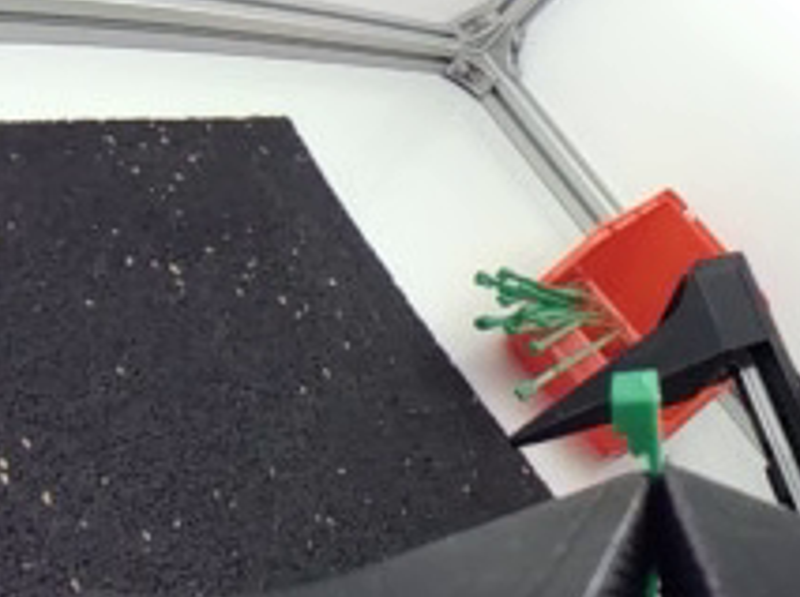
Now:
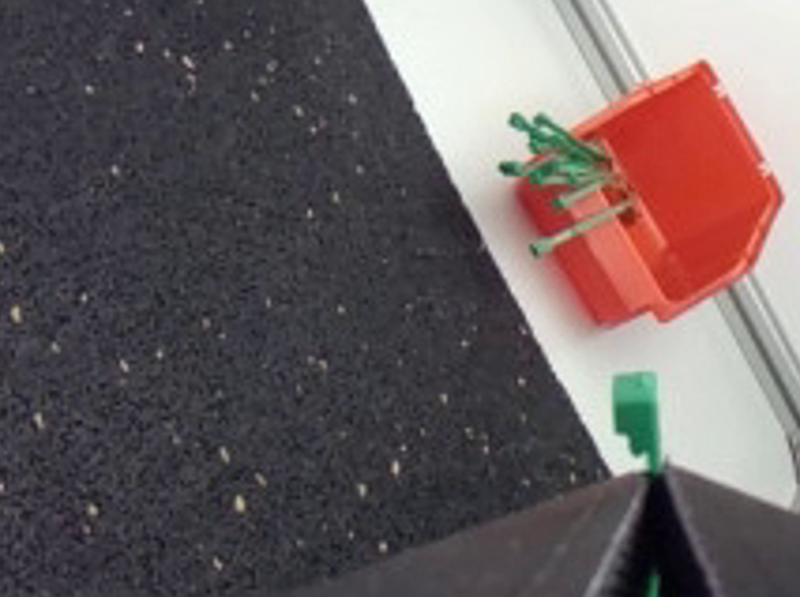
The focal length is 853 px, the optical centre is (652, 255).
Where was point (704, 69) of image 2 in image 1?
[670, 197]
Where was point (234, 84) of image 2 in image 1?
[220, 283]
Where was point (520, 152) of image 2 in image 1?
[490, 306]
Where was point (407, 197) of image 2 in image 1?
[395, 362]
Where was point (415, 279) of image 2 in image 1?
[410, 436]
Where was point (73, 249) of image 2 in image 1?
[90, 441]
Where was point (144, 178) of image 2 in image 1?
[147, 374]
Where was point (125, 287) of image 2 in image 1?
[140, 469]
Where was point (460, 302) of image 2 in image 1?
[458, 451]
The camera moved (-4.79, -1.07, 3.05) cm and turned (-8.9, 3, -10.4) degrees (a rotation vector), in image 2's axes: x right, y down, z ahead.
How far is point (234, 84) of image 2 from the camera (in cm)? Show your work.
Match in image 1: (220, 283)
Lens distortion: too large to triangulate
Estimated depth: about 38.0 cm
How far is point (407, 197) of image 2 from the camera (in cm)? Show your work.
Match in image 1: (395, 362)
Lens distortion: too large to triangulate
Estimated depth: about 47.0 cm
